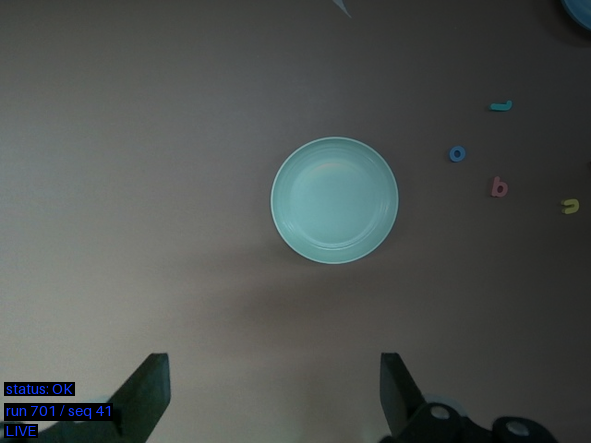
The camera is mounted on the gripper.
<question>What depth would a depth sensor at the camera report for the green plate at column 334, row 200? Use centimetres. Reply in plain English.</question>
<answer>Measured from the camera, the green plate at column 334, row 200 is 57.4 centimetres away.</answer>
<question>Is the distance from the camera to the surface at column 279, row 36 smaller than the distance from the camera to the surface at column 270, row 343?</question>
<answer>yes</answer>
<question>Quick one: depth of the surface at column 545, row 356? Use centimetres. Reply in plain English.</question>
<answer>In camera coordinates, the surface at column 545, row 356 has a depth of 63.6 centimetres.</answer>
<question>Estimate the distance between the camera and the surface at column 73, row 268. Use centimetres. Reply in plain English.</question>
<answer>The camera is separated from the surface at column 73, row 268 by 58.9 centimetres.</answer>
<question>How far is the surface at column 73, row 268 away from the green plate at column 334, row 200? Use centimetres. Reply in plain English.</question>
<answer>The estimated distance from the green plate at column 334, row 200 to the surface at column 73, row 268 is 44.5 centimetres.</answer>
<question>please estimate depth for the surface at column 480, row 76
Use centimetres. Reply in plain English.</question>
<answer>Along the camera's viewing axis, the surface at column 480, row 76 is 55.1 centimetres out.</answer>
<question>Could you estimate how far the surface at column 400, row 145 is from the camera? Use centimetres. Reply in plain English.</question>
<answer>The distance from the camera to the surface at column 400, row 145 is 56.7 centimetres.</answer>
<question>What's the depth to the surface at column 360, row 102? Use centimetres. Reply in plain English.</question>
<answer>In this image, the depth of the surface at column 360, row 102 is roughly 55.5 centimetres.</answer>
